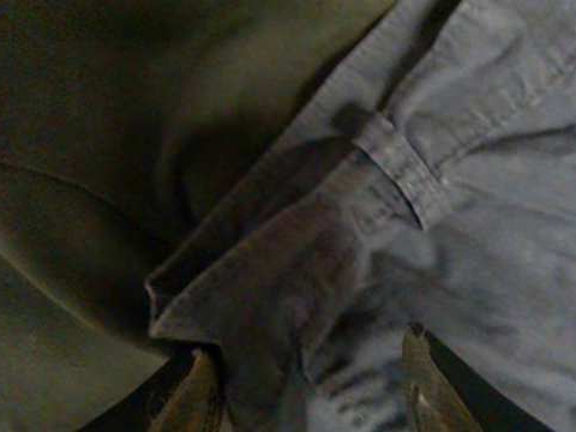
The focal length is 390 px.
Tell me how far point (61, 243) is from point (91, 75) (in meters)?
0.05

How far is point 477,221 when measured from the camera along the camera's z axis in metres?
0.11

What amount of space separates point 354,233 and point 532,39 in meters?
0.09

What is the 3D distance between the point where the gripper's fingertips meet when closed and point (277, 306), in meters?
0.02

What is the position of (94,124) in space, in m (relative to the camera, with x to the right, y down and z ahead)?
(-0.061, -0.029, 0.126)

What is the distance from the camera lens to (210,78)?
12.3cm

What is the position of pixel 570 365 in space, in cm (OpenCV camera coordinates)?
(8.1, 4.3, 10.6)

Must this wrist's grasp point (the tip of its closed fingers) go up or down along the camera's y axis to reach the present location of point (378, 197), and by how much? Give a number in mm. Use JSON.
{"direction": "up", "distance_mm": 40}

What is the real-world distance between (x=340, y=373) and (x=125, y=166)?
9.0cm

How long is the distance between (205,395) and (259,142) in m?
0.07

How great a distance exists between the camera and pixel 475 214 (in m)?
0.11

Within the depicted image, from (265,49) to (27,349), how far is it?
0.404 feet

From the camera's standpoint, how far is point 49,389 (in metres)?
0.13

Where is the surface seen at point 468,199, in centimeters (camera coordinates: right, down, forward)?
(5.5, -0.5, 11.4)

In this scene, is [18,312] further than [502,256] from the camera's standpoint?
Yes

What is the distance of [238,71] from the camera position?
0.12 meters

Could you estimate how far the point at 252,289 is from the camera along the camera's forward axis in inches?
4.32

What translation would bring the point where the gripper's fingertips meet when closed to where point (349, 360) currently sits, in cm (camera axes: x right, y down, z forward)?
(1.1, 0.6, 1.2)

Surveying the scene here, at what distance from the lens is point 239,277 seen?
0.11 metres

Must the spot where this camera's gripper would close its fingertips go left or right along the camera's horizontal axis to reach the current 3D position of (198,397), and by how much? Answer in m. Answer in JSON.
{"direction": "left", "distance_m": 0.023}

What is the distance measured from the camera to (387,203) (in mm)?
112

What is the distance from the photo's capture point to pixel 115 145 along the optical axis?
4.94 inches

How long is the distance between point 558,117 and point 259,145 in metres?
0.10
